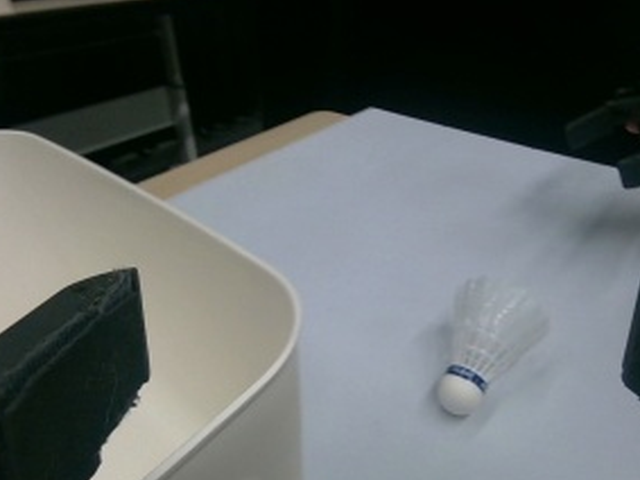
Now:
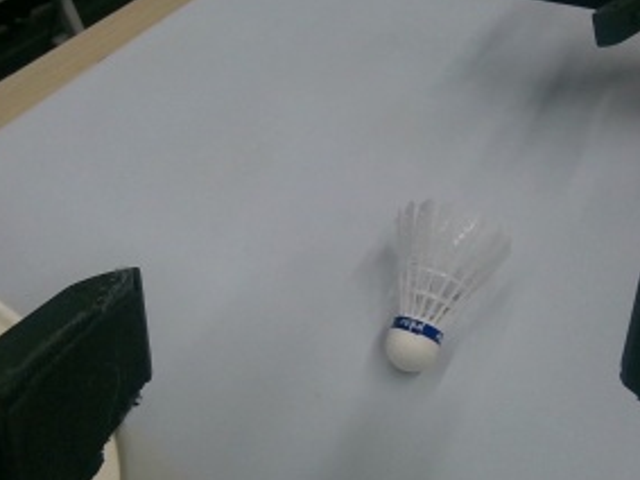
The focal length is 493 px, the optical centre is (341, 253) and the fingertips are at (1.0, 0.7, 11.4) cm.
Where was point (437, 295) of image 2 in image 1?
[485, 350]
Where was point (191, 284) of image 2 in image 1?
[280, 330]
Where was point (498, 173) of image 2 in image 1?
[544, 278]
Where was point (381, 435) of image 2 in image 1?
[428, 462]
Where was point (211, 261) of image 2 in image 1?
[298, 316]
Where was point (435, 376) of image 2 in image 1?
[480, 423]
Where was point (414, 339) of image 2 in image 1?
[463, 384]
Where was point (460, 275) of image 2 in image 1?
[505, 337]
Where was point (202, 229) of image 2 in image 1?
[293, 294]
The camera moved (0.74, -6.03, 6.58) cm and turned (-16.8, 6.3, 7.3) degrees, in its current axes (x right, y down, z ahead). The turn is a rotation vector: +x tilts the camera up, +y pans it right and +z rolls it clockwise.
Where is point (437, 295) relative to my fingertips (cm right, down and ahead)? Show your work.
In image 1: (485, 350)
Lens distortion: small
Corrected for the turn = (485, 350) rotated by (16.8, -6.3, -7.3) degrees = (428, 189)
Shift in y = 189 − 295 = -106 px
Pixels from centre = 189 − 253 = -64 px
Depth = (focal length × move down − pixels from centre × move ahead) ÷ shift = (493 × (-6.03) − (-64) × 6.58) ÷ (-106) = (-2972.79 − (-421.12)) ÷ (-106) = -2551.67 ÷ (-106) = 24.1 cm
Right of the camera = (x − centre x) × depth ÷ focal length = (437 − 341) × 24.1 ÷ 493 = 4.7 cm
Down from the camera = (y − centre y) × depth ÷ focal length = (295 − 253) × 24.1 ÷ 493 = 2.1 cm
Offset = (right, down, depth) − fingertips = (4.7, 2.1, 24.1) − (1.0, 0.7, 11.4) = (3.7, 1.4, 12.7) cm
Would the fingertips close on that exact spot? no
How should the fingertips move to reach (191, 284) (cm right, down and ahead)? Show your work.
In image 1: (280, 330)
Lens distortion: small
Corrected for the turn = (280, 330) rotated by (16.8, -6.3, -7.3) degrees = (225, 196)
Shift in y = 196 − 284 = -88 px
Pixels from centre = 196 − 253 = -57 px
Depth = (focal length × move down − pixels from centre × move ahead) ÷ shift = (493 × (-6.03) − (-57) × 6.58) ÷ (-88) = (-2972.79 − (-375.06)) ÷ (-88) = -2597.73 ÷ (-88) = 29.5 cm
Right of the camera = (x − centre x) × depth ÷ focal length = (191 − 341) × 29.5 ÷ 493 = -9.0 cm
Down from the camera = (y − centre y) × depth ÷ focal length = (284 − 253) × 29.5 ÷ 493 = 1.9 cm
Offset = (right, down, depth) − fingertips = (-9.0, 1.9, 29.5) − (1.0, 0.7, 11.4) = (-10.0, 1.2, 18.1) cm
Would the fingertips close on that exact spot? no
